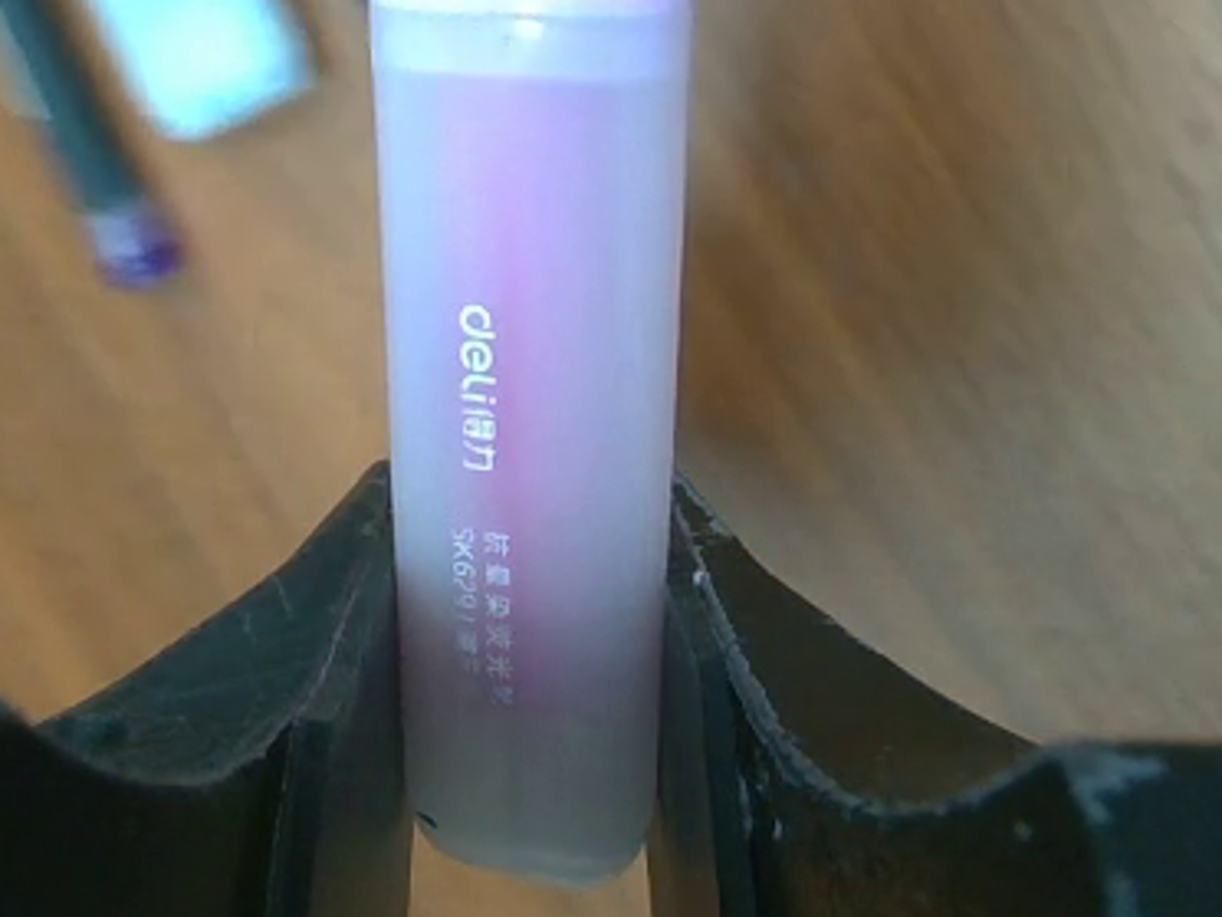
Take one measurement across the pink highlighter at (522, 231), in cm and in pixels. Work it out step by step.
Real size ≈ 2.3 cm
Edge pixels: (382, 231), (681, 231)
Apparent size = 681 - 382 = 299 px
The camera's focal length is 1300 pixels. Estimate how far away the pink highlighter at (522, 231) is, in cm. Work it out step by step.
Distance = focal length × real size / apparent size = 1300 × 2.3 / 299 = 10.0 cm
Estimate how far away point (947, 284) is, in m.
0.168
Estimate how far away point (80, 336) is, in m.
0.208
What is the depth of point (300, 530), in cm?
20.7
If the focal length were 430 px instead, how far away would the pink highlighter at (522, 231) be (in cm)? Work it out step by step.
Distance = focal length × real size / apparent size = 430 × 2.3 / 299 = 3.3 cm
